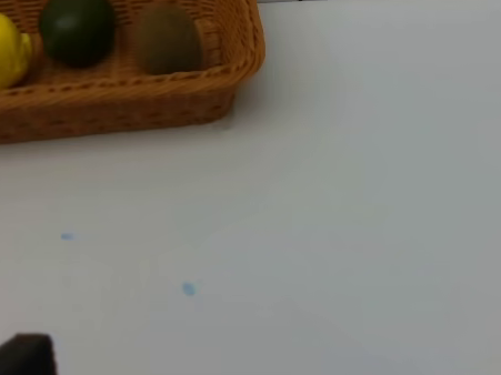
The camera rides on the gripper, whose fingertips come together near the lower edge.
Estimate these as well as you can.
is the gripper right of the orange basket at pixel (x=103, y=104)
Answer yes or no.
Yes

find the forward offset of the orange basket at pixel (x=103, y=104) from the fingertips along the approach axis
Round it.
About 39 centimeters

